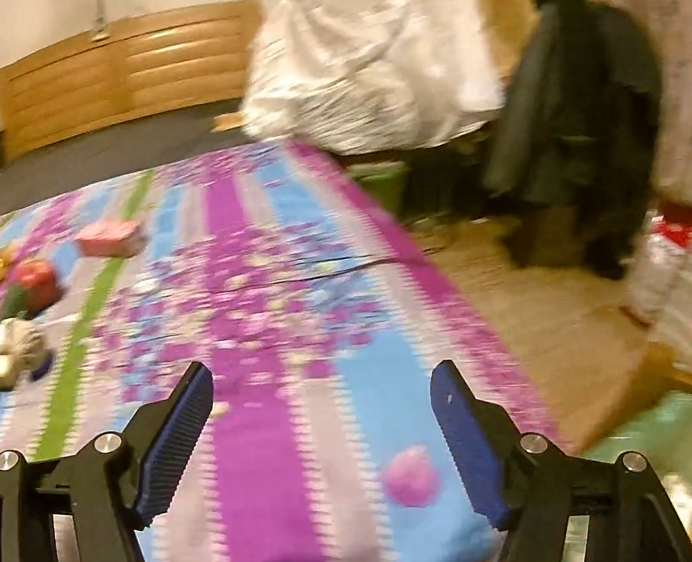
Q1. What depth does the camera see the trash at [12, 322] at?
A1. 12.2 in

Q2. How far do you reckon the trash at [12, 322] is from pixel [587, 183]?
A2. 54.2 in

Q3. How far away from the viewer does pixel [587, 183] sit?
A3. 39.0 in

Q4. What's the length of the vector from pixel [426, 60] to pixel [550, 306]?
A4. 41.3 in

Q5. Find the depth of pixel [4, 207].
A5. 32.3 in

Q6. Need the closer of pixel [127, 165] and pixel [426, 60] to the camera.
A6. pixel [127, 165]

